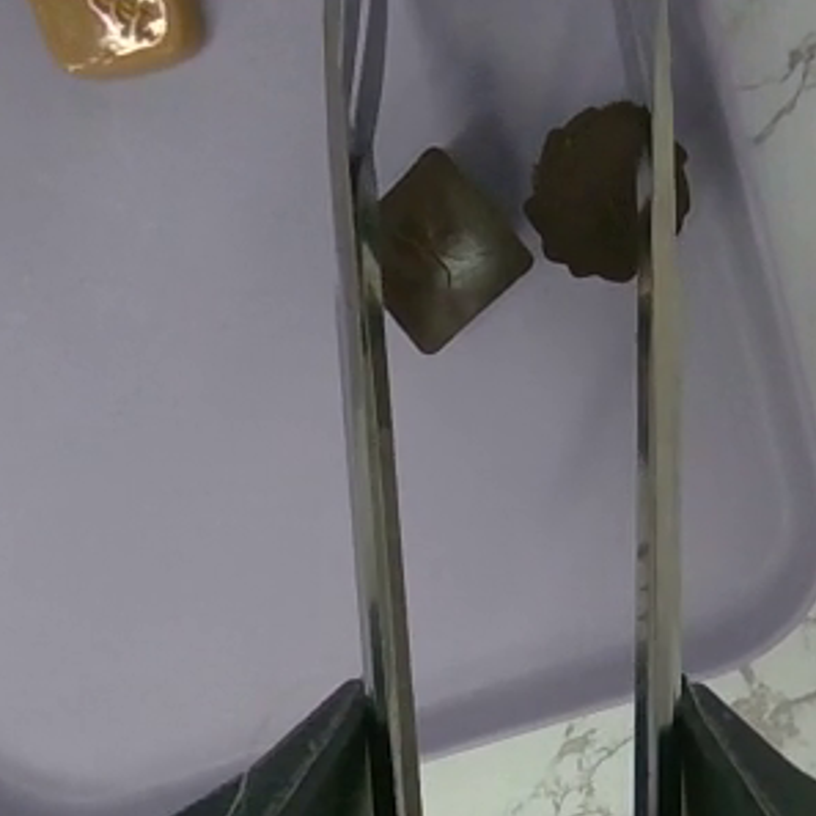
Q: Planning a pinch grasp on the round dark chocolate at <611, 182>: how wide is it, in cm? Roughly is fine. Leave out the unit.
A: 2
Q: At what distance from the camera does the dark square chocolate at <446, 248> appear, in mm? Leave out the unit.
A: 187
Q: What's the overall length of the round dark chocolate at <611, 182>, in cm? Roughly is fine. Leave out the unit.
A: 3
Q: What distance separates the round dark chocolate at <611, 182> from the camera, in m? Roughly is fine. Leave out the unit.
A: 0.18
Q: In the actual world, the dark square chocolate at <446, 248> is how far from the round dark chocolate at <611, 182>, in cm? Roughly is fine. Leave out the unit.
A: 3
